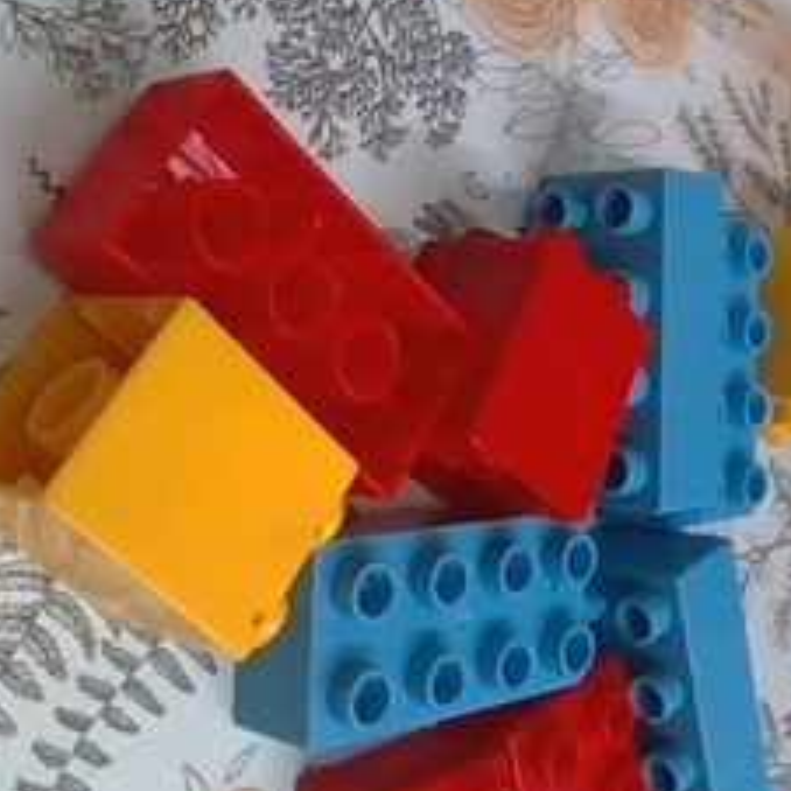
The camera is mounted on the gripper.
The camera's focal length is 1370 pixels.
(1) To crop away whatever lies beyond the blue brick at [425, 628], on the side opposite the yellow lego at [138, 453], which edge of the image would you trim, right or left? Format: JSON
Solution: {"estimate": "right"}
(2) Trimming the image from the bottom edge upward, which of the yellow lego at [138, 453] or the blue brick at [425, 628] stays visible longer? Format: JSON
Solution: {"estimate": "the yellow lego"}
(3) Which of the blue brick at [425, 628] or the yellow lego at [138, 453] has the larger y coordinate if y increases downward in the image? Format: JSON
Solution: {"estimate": "the blue brick"}
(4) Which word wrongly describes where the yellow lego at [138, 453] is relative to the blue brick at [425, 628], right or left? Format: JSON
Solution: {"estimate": "right"}
